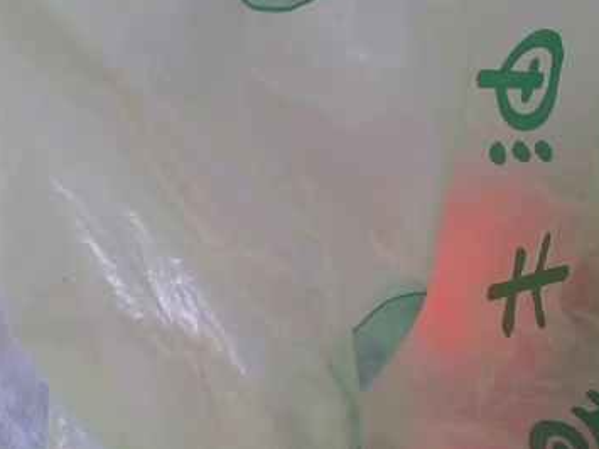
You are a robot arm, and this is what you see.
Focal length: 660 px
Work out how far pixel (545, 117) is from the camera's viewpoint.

8.6 inches.

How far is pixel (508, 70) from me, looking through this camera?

8.9 inches.

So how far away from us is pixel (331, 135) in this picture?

9.1 inches.

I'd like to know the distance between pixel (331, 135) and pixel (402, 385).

3.5 inches.

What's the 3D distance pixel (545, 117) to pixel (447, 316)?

2.9 inches.

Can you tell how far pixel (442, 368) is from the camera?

8.6 inches.

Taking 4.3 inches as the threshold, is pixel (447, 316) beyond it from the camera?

Yes.

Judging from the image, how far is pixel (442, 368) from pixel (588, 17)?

5.0 inches.

